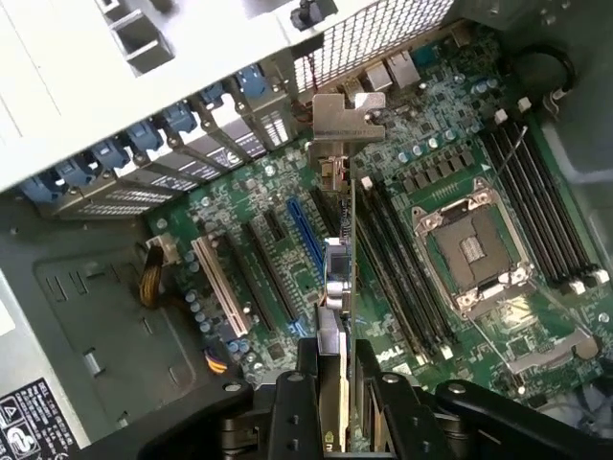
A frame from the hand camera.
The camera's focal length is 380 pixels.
**Question:** If this photo were rotated 360 degrees, which side would the motherboard near (x=484, y=289) be on, left or right?
**Answer:** right

**Question:** After a horizontal flip of this frame, like a selfie preview, where would the motherboard near (x=484, y=289) appear: left or right?
**Answer:** left

**Question:** When adding a border on one side to centre the CPU socket, which side gets the border, left or right?
**Answer:** right

